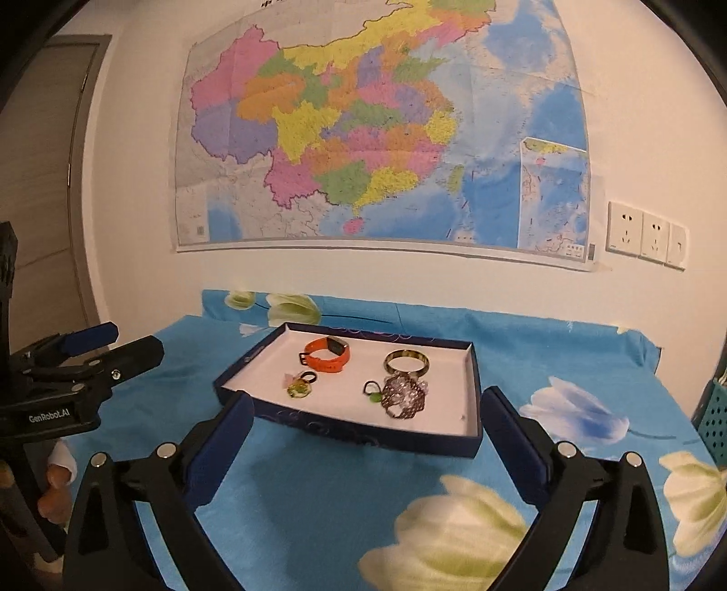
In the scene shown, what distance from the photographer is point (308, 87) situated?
1.246 feet

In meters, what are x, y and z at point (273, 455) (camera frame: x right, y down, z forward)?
(-0.089, 0.136, 0.235)

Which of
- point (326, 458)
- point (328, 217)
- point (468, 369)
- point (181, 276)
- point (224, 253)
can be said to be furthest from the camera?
point (181, 276)

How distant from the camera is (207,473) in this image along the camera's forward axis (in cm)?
6.4

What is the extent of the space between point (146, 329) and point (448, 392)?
3.371 ft

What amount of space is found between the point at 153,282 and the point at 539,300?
1005mm

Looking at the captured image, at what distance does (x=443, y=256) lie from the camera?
0.438 meters

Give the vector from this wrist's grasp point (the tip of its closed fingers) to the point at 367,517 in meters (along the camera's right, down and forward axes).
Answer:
(0.001, 0.123, 0.048)

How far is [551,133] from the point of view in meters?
0.303

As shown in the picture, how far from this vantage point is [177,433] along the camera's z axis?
24.0cm

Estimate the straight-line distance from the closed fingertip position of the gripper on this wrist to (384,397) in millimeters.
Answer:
194

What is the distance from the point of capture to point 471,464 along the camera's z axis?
219 millimetres

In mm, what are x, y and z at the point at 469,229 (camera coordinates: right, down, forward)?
(166, -136, 409)

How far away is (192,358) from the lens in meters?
0.385

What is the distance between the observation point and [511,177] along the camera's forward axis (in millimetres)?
357

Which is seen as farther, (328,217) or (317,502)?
(328,217)

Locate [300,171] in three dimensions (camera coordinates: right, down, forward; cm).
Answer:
(-11.8, -25.9, 44.9)

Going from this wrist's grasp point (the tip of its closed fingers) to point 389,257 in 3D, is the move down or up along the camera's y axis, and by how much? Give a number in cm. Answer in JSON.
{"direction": "up", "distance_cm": 13.2}

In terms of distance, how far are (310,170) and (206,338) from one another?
0.358m

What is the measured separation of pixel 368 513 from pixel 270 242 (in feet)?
1.615

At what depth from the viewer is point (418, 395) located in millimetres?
304

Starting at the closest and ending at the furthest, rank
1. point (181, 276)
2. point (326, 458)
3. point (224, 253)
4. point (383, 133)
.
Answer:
point (326, 458)
point (383, 133)
point (224, 253)
point (181, 276)

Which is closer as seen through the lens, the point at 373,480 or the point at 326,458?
the point at 373,480

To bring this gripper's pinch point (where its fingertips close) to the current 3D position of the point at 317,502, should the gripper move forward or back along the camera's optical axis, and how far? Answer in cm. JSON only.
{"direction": "forward", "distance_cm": 6.1}

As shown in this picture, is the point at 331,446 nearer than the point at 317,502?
No

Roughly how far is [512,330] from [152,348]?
472 millimetres

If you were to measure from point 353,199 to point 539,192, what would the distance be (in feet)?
1.026
